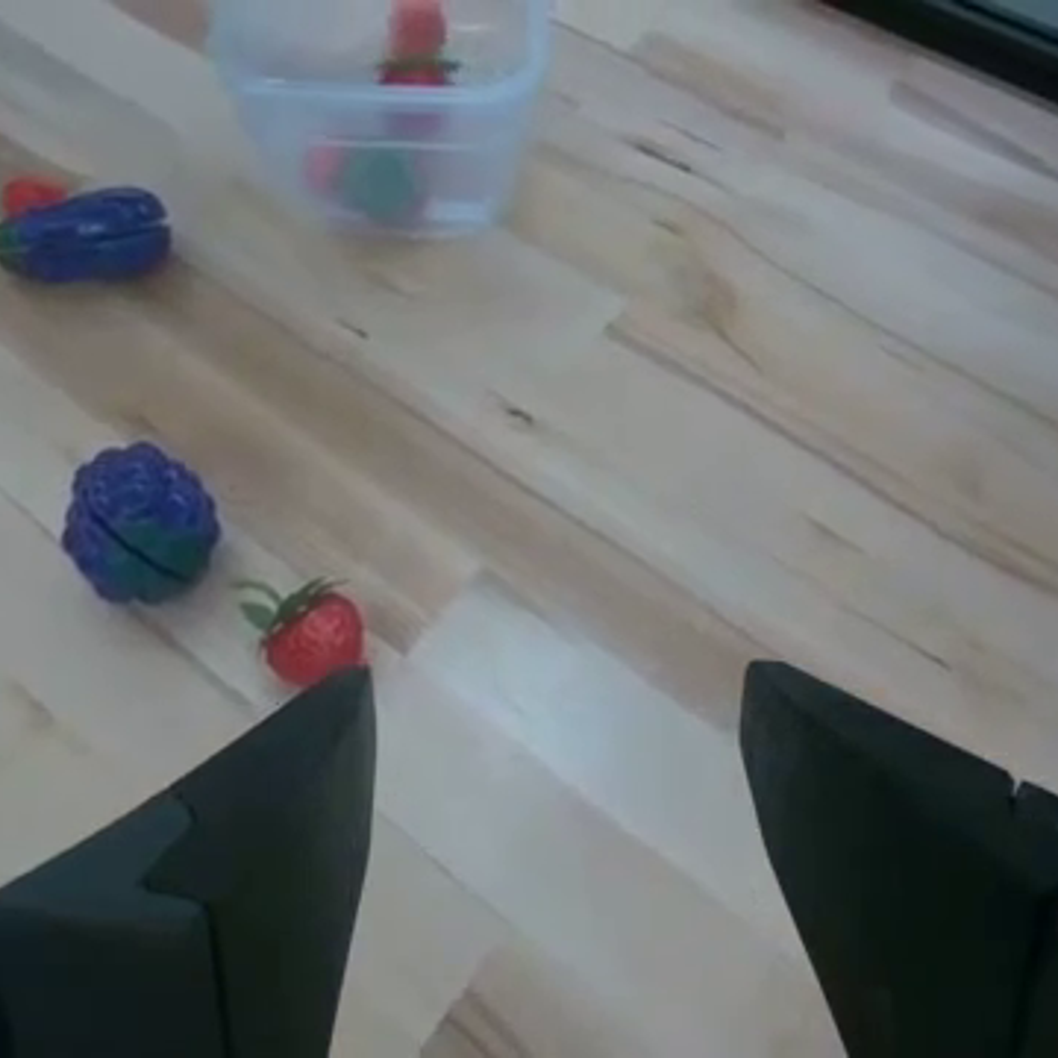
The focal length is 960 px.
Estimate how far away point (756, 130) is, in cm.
44.8
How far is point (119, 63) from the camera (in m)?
0.47
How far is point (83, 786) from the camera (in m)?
0.30
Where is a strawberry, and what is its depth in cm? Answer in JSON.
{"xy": [307, 621], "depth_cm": 30.1}
